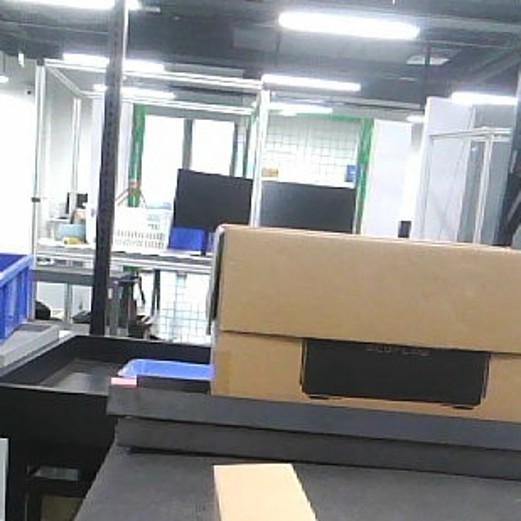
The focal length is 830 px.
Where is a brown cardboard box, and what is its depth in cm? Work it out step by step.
Location: (395, 324)
Edges: (388, 409), (403, 240)
Size in the image = √((403 − 388)² + (409 − 240)²) = 170 px
Real size ≈ 22.6 cm
Distance = focal length × real size / size in the image = 830 × 22.6 / 170 = 110.3 cm
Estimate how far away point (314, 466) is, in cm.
108.8
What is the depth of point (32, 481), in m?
1.616
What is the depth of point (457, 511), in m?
0.956
